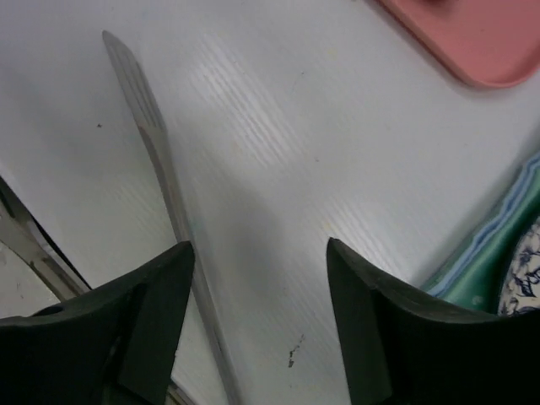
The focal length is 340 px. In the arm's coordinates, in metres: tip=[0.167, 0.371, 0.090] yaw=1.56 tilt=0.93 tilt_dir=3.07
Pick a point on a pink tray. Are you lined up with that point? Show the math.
Pink tray: pixel (486, 40)
Where the gripper would land if lowered vertically: (257, 240)
Error right in the image ≈ 0.151 m
Error up in the image ≈ 0.128 m
Image right, in the arm's axes = (cos(yaw), sin(yaw)) = (cos(1.56), sin(1.56)) = (0.011, 1.000)
Image up, in the arm's axes = (-sin(yaw), cos(yaw)) = (-1.000, 0.011)
Move = error right × image right + error up × image up = 0.151 × (0.011, 1.000) + 0.128 × (-1.000, 0.011) = (-0.126, 0.152) m
Goal = tip + move = (0.167, 0.371) + (-0.126, 0.152) = (0.041, 0.523) m
Length of the move = √((-0.126)² + 0.152²) = 0.197 m
Lined up (within 0.02 m)? 0.197 ≥ 0.02, so no
